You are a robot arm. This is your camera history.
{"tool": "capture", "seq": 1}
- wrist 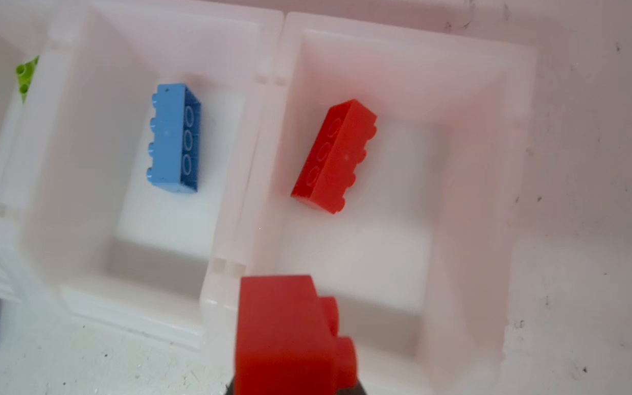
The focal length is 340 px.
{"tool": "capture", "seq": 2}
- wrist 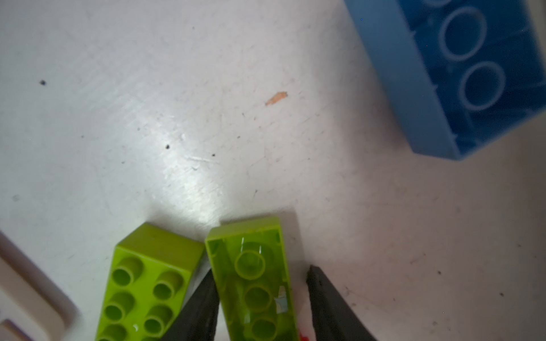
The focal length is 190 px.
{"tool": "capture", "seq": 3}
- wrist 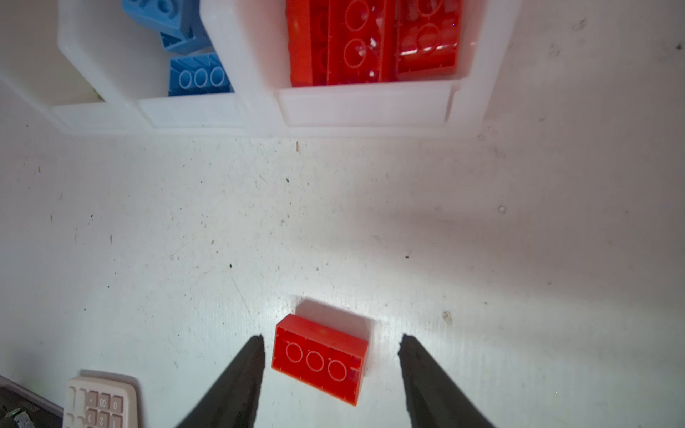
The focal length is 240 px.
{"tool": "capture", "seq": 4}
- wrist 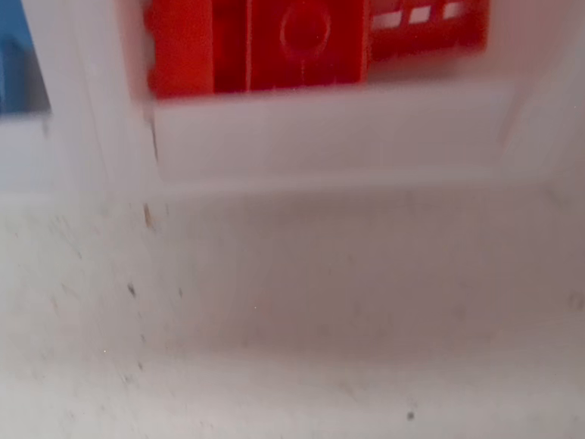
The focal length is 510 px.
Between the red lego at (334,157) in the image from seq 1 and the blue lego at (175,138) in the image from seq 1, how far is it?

About 4.0 in.

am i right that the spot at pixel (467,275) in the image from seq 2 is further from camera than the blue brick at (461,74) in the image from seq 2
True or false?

True.

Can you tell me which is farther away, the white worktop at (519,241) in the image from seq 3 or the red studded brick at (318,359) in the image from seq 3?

The red studded brick.

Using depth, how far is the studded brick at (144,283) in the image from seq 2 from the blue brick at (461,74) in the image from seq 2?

About 5.2 in.

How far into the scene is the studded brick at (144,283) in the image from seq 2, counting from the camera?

About 3.0 in.

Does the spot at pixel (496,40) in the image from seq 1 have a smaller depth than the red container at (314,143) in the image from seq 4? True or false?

False.

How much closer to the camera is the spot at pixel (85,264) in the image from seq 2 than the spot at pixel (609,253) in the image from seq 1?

5.2 in.

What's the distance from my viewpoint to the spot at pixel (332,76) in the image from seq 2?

About 3.1 in.

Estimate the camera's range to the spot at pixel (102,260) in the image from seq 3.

About 10.8 in.

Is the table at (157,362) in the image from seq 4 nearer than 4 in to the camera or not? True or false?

False.

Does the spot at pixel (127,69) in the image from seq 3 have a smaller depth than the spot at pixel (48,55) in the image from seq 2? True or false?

False.

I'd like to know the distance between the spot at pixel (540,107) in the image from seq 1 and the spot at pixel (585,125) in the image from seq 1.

About 1.1 in.

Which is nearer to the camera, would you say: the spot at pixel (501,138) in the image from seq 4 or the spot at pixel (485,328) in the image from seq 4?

The spot at pixel (501,138) in the image from seq 4.

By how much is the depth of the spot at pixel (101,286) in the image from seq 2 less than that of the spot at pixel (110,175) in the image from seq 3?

6.5 in.

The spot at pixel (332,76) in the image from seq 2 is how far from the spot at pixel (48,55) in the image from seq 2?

About 4.6 in.

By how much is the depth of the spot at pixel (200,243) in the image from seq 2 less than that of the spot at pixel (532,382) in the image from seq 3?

1.8 in.

